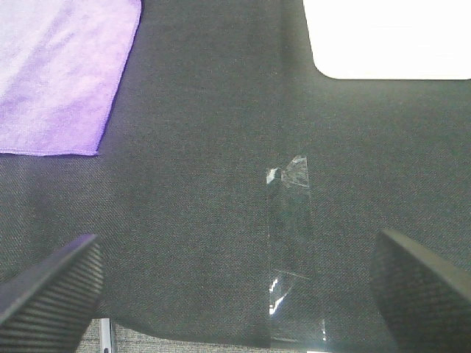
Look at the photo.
up-down alignment to the cloth @ (64, 49), tool frame: 40 mm up.
the cloth @ (64, 49) lateral displacement: 209 mm left.
depth reading for the cloth @ (64, 49): 471 mm.
